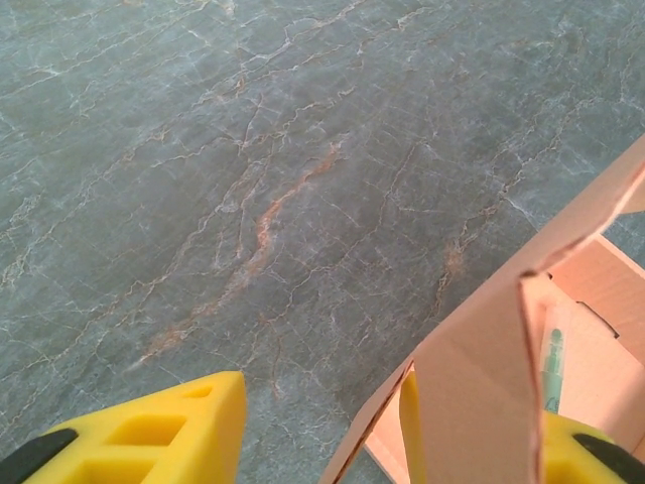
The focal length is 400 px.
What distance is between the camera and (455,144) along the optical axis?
0.272 m

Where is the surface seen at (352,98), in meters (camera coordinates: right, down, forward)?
(0.025, -0.103, 0.282)

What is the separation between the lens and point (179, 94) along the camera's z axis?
10.67 inches

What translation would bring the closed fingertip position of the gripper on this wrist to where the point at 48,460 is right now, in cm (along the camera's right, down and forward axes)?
(-4.0, -0.3, -3.7)

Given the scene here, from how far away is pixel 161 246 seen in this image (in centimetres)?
22.4

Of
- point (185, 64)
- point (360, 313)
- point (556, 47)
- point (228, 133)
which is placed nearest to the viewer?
point (360, 313)

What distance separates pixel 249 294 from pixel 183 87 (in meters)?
0.158

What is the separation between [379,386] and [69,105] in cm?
26.2

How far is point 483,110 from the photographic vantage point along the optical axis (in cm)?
28.7

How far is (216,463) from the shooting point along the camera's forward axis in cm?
7.1

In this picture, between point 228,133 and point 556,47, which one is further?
point 556,47

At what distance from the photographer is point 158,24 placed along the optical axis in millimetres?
298

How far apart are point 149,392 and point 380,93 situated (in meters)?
0.241

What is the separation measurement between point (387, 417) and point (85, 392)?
147 mm

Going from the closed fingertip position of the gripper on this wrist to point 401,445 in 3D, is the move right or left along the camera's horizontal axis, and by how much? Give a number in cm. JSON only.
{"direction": "right", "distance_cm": 3.9}

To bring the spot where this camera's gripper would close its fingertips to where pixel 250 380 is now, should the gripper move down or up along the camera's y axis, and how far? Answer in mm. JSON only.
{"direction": "down", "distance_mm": 34}

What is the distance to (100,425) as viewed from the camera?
0.066 meters

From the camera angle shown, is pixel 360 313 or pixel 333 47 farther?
pixel 333 47

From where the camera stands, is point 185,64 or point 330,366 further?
point 185,64

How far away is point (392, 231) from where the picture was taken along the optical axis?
240 mm

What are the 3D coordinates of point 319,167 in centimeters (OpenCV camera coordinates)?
(0.2, -4.8, 25.5)

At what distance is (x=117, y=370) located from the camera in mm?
195

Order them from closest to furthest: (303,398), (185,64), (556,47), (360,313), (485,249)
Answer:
(303,398)
(360,313)
(485,249)
(185,64)
(556,47)

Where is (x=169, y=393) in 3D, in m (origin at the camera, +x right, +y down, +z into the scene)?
(-0.029, 0.030, 0.078)

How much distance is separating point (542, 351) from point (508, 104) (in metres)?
0.180

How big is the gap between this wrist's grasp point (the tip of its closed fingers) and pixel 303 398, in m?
0.112

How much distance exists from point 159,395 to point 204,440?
0.018 m
